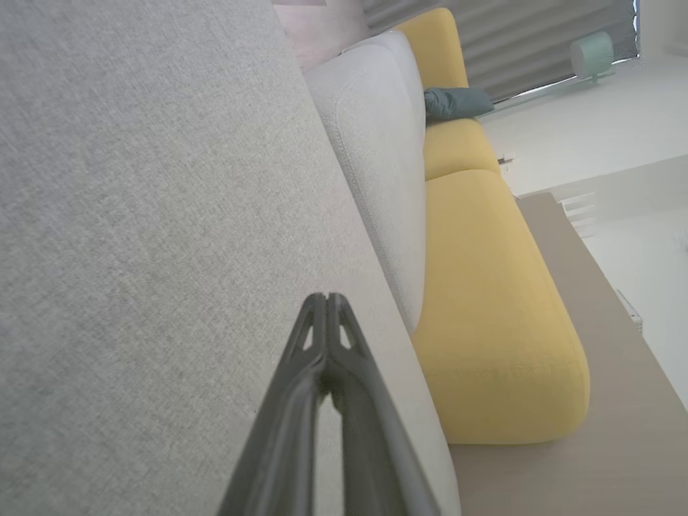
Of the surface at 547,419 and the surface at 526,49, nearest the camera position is the surface at 547,419.
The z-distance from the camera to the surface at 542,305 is 849 millimeters.
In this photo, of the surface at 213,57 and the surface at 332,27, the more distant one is the surface at 332,27.
